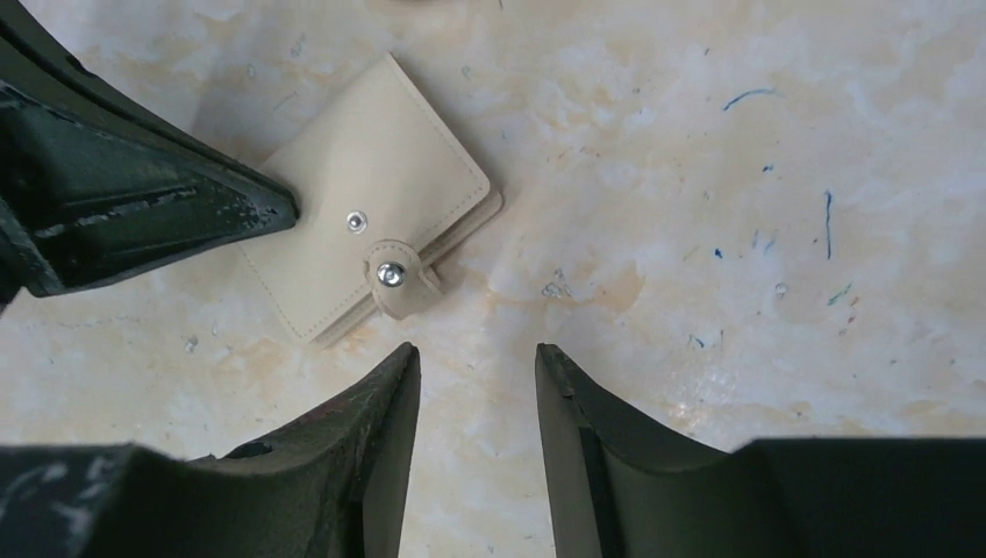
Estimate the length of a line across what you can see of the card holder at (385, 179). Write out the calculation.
True size ≈ 10.3 cm
Edges: (266, 292), (458, 141)
Size in the image = √((458 − 266)² + (292 − 141)²) = 244 px
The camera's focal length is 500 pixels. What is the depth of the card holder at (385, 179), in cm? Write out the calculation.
Depth = focal length × true size / size in the image = 500 × 10.3 / 244 = 21.1 cm
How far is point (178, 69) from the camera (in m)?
0.232
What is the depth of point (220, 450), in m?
0.234
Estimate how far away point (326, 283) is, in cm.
20.6
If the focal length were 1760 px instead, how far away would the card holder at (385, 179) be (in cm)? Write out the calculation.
Depth = focal length × true size / size in the image = 1760 × 10.3 / 244 = 74.3 cm
